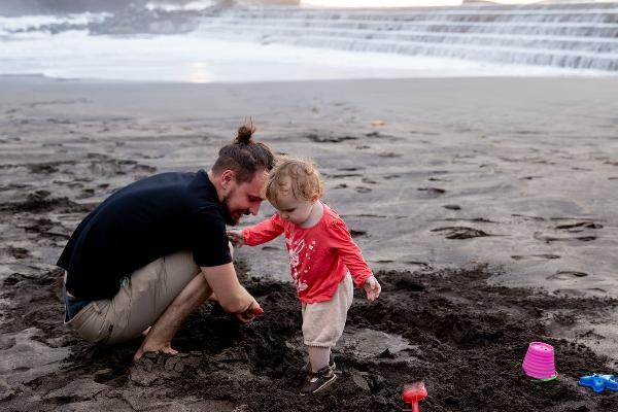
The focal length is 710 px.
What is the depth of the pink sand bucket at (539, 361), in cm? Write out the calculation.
Opposite edges: (540, 341), (540, 380)
Actual size ≈ 15.4 cm
Size in the image = 380 − 341 = 39 px
Distance = focal length × actual size / size in the image = 710 × 15.4 / 39 = 280.4 cm
